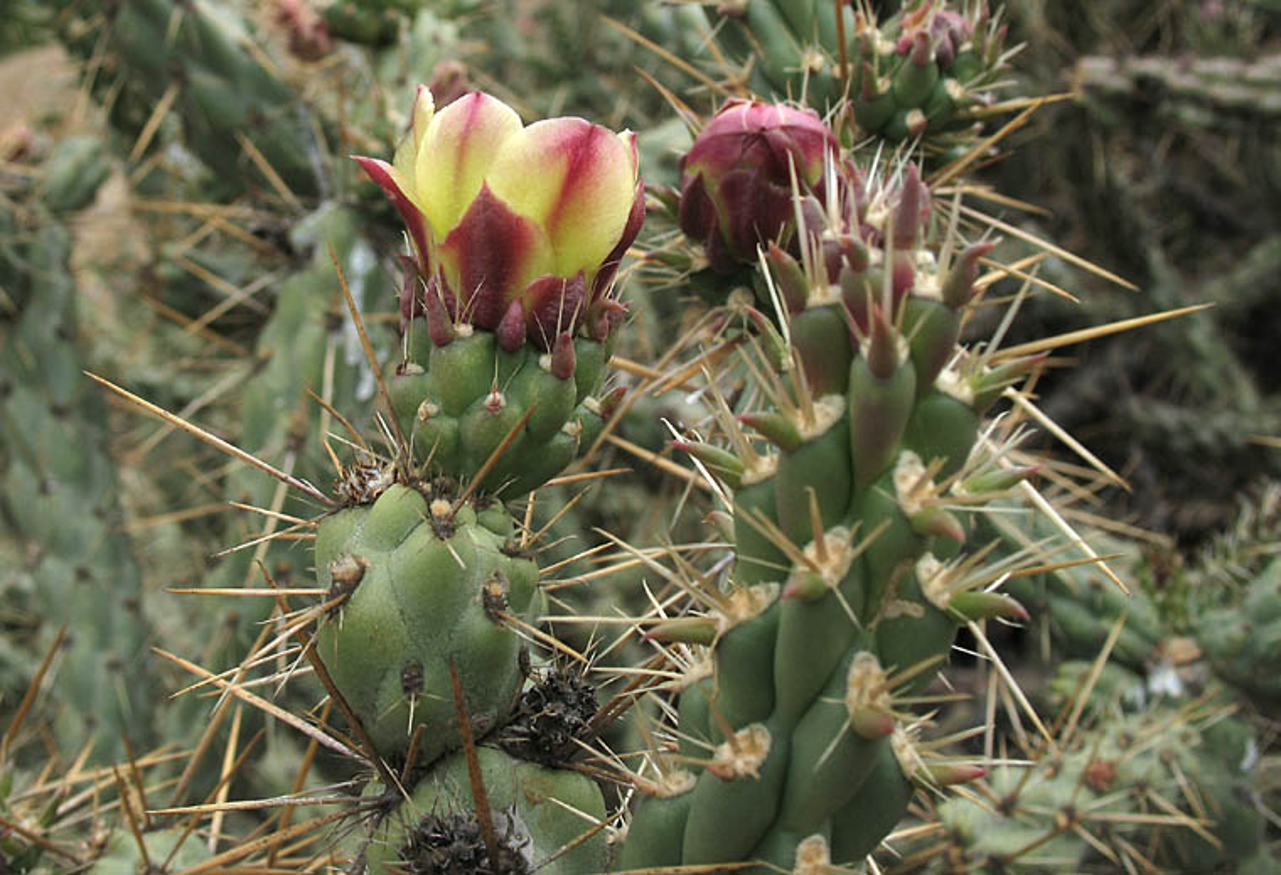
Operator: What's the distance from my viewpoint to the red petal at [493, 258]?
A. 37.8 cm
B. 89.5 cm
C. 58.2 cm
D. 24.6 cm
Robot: D
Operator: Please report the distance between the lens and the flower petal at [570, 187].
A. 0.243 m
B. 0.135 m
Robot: A
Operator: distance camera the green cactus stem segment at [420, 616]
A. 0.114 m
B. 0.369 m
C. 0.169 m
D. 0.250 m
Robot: D
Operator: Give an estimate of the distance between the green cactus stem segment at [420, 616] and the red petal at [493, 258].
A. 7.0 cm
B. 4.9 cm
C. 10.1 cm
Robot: B
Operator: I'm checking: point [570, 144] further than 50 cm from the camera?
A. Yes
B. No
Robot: B
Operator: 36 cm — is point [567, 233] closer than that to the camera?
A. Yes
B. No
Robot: A
